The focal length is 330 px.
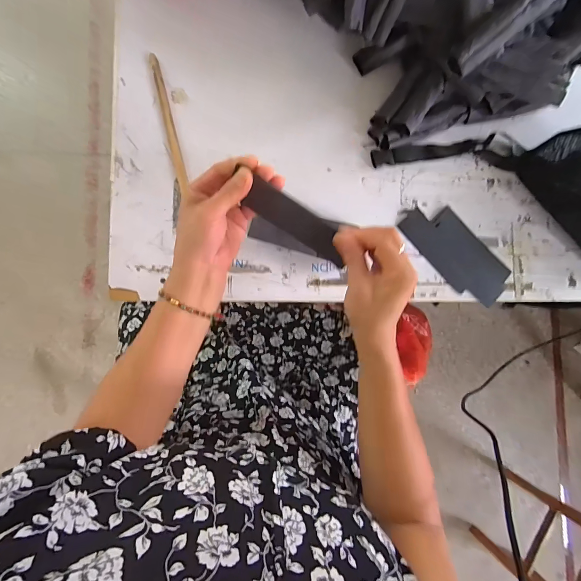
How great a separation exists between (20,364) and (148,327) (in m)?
1.161

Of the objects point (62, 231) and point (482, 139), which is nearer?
point (482, 139)

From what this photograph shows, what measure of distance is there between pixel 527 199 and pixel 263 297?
0.468m

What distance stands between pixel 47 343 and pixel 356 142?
4.007 ft

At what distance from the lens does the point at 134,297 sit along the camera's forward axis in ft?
1.515

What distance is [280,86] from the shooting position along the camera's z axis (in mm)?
513

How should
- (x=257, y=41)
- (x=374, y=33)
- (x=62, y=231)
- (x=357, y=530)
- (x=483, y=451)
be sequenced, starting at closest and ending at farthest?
1. (x=357, y=530)
2. (x=374, y=33)
3. (x=257, y=41)
4. (x=62, y=231)
5. (x=483, y=451)

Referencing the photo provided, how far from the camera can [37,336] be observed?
115.3cm

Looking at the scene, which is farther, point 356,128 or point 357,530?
point 356,128

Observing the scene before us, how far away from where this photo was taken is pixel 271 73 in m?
0.509

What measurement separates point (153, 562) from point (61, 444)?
162 mm

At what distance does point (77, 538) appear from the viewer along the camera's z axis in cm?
20.3

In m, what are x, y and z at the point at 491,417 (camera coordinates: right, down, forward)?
(0.797, 0.505, 1.308)

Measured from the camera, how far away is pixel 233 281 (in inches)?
18.86

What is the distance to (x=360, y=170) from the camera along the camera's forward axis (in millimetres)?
513

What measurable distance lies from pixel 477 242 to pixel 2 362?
150.4 cm

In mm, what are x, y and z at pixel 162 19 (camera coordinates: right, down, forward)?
(-187, -396, 482)

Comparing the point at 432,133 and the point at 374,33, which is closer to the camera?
the point at 374,33

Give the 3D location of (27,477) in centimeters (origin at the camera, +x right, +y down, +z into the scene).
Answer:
(-18.6, 13.2, 23.3)

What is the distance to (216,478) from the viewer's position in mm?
261

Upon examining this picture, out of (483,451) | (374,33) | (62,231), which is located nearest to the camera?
(374,33)

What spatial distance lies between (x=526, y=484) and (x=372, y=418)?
54.25 inches

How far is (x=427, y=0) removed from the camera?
16.68 inches
